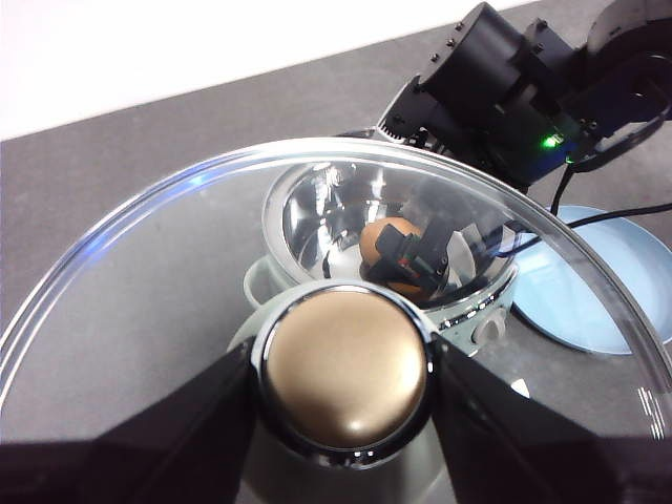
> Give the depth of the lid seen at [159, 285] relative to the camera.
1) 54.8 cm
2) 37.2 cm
1
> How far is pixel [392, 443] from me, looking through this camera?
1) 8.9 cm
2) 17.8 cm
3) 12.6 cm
1
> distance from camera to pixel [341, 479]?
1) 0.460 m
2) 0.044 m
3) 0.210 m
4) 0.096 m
4
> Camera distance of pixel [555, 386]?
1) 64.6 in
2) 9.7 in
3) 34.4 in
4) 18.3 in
4
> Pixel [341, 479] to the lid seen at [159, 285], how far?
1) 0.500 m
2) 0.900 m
1
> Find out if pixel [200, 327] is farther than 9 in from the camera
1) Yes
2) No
1
